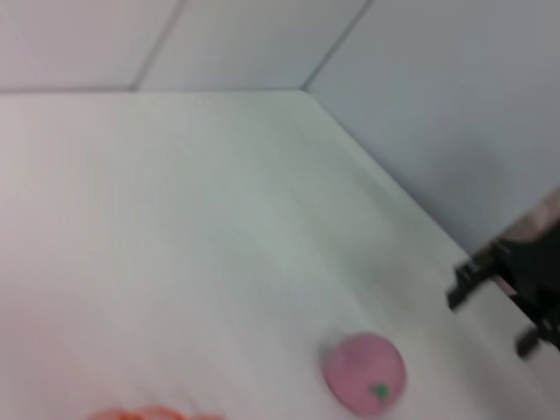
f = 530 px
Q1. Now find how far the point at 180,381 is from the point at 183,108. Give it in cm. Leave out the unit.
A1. 32.8

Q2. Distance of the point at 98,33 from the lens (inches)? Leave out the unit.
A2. 17.4

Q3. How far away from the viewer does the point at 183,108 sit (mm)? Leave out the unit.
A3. 583

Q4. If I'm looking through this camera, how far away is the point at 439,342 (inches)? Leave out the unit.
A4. 22.5

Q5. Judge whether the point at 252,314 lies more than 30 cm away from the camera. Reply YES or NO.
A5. YES

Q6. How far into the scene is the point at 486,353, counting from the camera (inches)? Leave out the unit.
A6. 24.3

